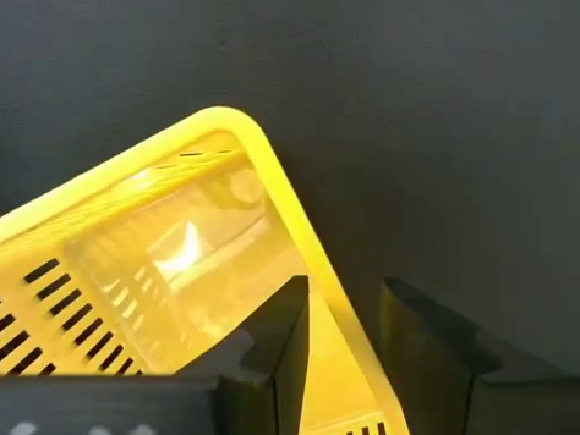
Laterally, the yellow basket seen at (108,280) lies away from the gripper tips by 10 centimeters to the left.
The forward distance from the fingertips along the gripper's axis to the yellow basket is 5 centimeters.
